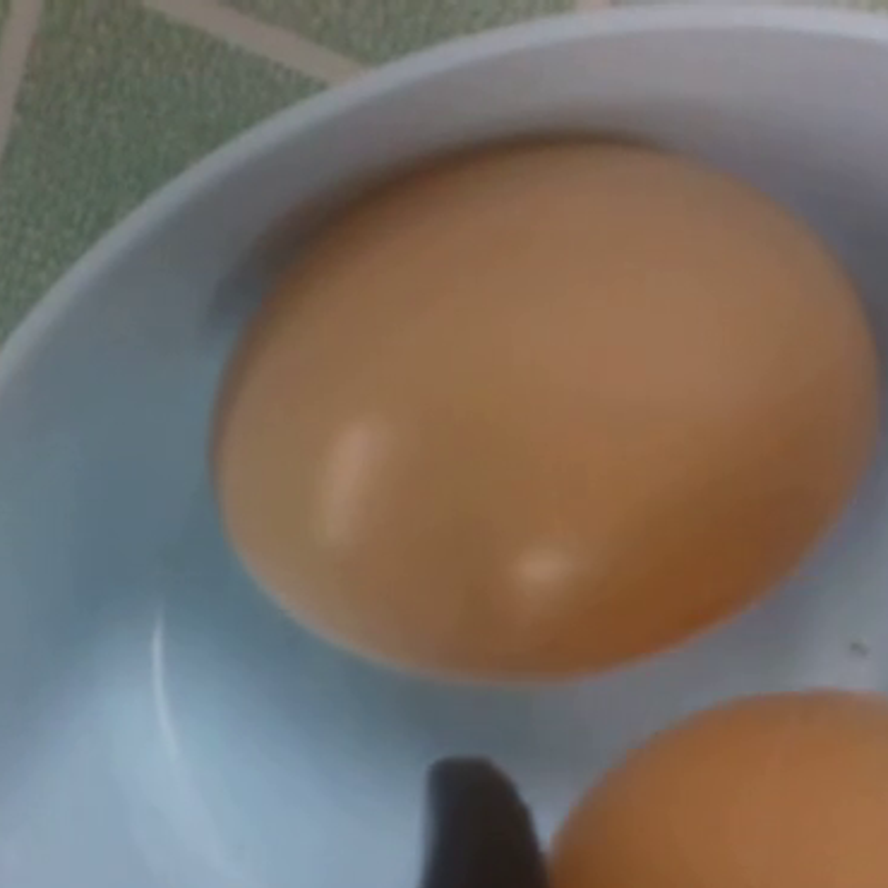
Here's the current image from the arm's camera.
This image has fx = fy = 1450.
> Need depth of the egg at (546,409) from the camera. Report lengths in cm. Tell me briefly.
Seen from the camera, the egg at (546,409) lies at a depth of 10.7cm.
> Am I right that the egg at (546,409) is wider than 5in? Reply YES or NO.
NO
